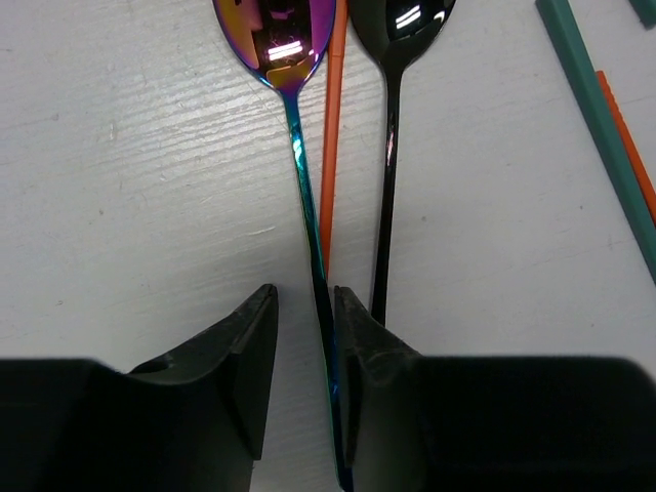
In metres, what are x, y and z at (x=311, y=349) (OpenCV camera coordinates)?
(-0.004, 0.039, 0.156)

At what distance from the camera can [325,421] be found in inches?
6.36

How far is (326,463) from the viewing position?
0.165 metres

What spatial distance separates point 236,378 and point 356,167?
0.093m

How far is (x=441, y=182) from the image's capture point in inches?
5.98

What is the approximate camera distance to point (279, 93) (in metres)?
0.141

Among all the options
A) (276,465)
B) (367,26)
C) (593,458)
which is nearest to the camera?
(593,458)

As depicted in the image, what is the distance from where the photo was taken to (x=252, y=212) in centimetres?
14.7

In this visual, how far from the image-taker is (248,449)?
93 mm

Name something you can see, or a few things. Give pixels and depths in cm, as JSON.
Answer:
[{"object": "dark spoon", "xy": [405, 26], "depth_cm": 13.6}, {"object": "pink iridescent spoon", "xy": [277, 41], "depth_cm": 13.4}, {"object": "orange chopstick", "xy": [330, 133], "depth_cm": 14.4}]

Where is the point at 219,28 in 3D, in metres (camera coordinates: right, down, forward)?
(-0.034, -0.076, 0.137)

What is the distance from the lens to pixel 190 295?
149 millimetres

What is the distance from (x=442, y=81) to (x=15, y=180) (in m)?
0.155

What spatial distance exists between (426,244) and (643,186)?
0.295 feet

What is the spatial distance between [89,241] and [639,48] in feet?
0.710

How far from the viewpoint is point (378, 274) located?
0.153 m

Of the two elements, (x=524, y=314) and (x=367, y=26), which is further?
(x=524, y=314)

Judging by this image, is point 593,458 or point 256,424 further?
point 256,424
